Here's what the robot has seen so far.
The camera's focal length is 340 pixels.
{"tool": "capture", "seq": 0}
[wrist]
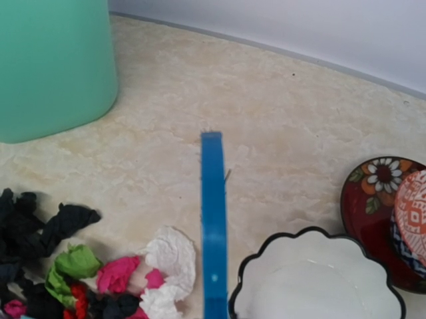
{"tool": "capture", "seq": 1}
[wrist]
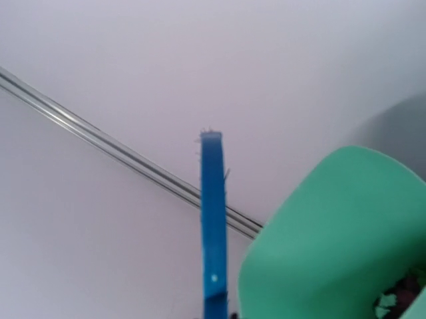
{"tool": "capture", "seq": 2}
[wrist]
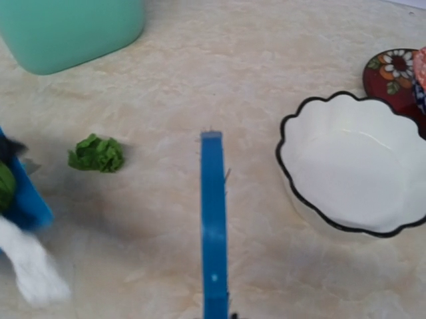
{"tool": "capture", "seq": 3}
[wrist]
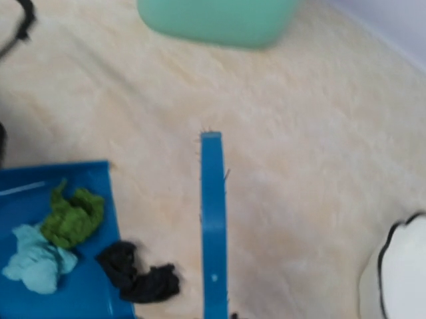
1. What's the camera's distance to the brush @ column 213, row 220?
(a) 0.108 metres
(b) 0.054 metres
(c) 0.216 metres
a
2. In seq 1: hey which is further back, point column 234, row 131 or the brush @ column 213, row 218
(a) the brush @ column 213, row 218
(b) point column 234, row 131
b
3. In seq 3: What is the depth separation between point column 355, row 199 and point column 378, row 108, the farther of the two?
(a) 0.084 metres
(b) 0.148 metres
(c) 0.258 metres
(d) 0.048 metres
a
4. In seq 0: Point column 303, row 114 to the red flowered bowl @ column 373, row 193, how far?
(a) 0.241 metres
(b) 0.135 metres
b
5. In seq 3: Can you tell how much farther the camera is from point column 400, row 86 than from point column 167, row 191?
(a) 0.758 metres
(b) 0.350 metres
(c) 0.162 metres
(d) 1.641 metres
c
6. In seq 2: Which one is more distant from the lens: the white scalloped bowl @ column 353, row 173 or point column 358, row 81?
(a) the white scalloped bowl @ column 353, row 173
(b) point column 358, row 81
b
